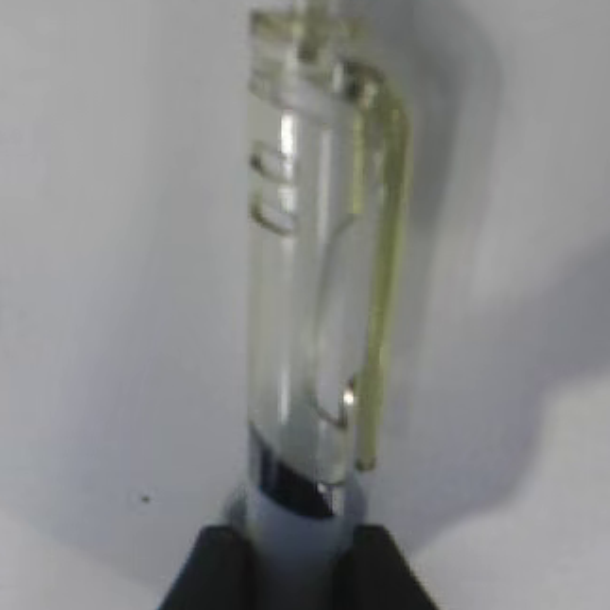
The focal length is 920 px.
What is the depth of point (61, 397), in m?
0.113
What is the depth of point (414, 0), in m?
0.093
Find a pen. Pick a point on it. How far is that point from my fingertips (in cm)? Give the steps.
Where the fingertips would meet: pixel (287, 552), depth ≈ 12.1 cm
Pen: pixel (327, 129), depth ≈ 9.3 cm
Ahead = object depth − fingertip depth = 9.3 − 12.1 = -2.8 cm
Right of the fingertips ≈ 0.4 cm
Down from the fingertips ≈ -4.9 cm
Straight-line distance = √(ahead² + right² + down²) = √((-2.8)² + 0.4² + (-4.9)²) = 5.7 cm
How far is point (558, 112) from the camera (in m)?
0.097
